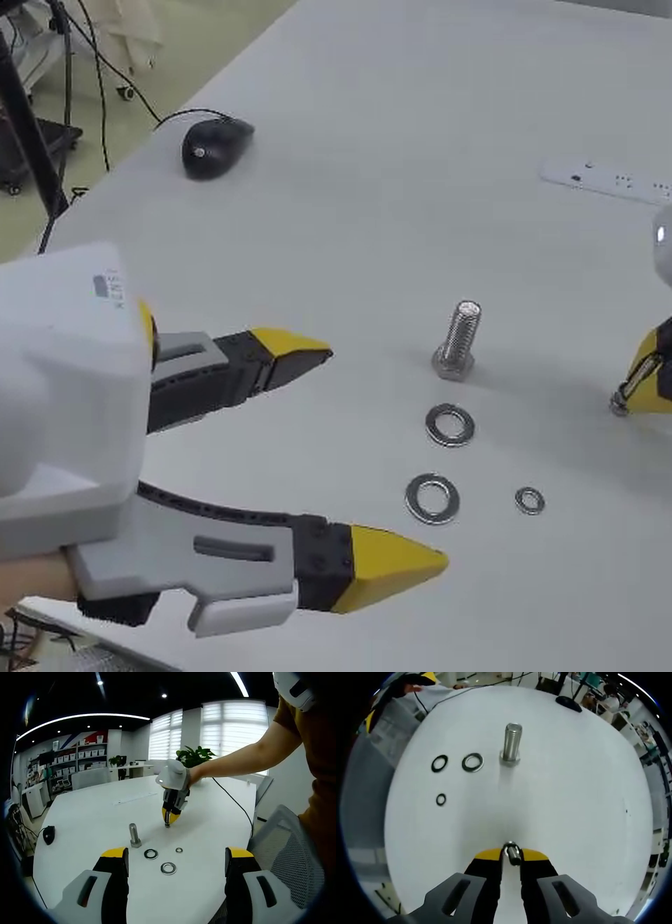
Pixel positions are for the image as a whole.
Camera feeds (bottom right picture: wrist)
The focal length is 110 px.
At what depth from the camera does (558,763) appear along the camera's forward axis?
17.1 cm

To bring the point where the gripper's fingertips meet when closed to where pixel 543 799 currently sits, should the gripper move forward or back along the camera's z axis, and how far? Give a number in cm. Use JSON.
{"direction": "forward", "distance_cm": 2.8}

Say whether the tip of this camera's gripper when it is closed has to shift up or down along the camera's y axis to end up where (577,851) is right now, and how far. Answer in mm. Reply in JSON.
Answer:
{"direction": "down", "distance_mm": 20}

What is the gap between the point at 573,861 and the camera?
0.133m

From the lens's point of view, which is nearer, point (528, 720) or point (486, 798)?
point (486, 798)

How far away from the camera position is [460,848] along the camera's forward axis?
12.9cm

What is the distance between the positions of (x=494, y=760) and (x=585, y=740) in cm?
24.1

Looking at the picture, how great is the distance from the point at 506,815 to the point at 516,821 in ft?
0.050

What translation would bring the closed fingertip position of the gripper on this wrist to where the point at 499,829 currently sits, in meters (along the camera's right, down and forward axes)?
(-0.015, -0.025, 0.014)

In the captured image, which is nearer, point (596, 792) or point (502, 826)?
point (502, 826)

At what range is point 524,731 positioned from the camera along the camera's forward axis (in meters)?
0.184

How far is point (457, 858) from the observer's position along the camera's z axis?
4.93 inches

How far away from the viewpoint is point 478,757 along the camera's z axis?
0.162m

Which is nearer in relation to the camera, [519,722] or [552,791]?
[552,791]

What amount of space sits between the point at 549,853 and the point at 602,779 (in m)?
0.196

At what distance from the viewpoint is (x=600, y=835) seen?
14.6cm

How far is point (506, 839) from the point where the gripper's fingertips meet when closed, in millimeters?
18

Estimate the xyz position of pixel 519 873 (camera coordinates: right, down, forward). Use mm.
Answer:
(16, 99, 126)

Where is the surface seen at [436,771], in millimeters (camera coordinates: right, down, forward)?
(-117, -47, 152)

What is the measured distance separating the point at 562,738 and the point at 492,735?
0.146 m

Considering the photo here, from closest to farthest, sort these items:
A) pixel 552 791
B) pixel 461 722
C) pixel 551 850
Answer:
1. pixel 551 850
2. pixel 552 791
3. pixel 461 722

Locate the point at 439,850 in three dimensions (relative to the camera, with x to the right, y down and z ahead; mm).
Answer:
(-97, 72, 125)

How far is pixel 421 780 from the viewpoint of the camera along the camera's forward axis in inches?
5.80

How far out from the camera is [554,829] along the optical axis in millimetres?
144

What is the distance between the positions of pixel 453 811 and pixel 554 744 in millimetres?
209

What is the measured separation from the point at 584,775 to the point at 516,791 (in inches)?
5.47

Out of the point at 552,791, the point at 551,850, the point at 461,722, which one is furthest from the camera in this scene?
the point at 461,722
